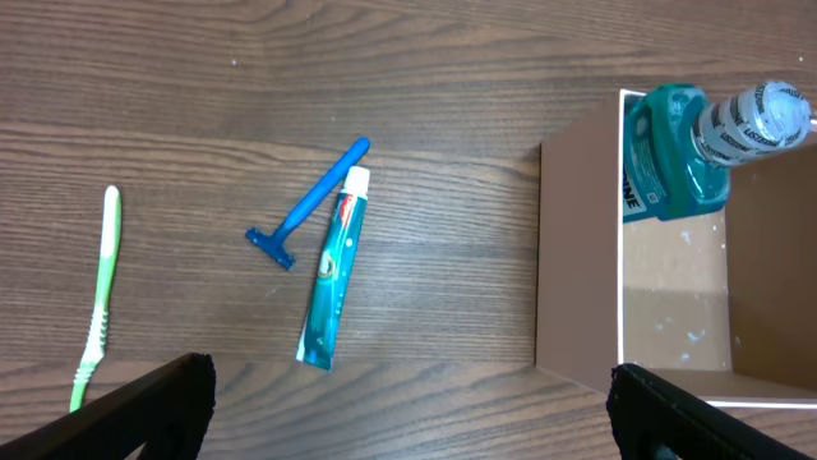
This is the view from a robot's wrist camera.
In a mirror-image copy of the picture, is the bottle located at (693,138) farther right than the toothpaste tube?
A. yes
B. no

B

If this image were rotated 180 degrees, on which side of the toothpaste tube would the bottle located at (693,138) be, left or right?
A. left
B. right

A

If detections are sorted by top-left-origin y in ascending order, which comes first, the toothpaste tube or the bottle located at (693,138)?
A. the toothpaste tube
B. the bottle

B

